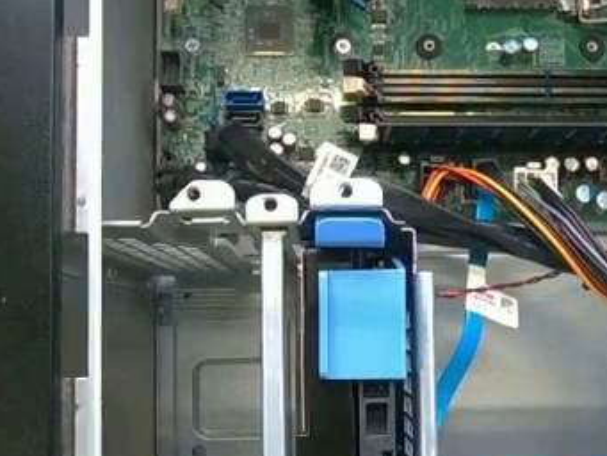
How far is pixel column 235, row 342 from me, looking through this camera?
0.319 m
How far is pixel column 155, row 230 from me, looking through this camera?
0.186 m
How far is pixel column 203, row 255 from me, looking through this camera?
0.254 m
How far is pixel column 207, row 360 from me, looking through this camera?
0.319 m
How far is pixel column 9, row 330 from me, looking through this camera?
0.152 m
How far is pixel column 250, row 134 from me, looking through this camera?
0.263 m
